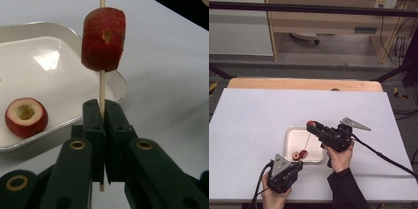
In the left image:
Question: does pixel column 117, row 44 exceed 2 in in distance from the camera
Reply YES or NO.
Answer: YES

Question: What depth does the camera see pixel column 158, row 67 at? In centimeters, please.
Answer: 27.2 cm

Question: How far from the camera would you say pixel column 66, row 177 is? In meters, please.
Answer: 0.048 m

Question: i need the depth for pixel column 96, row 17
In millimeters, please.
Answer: 73 mm

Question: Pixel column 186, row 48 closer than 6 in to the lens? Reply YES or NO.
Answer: NO

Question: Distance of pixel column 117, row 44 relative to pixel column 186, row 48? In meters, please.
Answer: 0.306 m

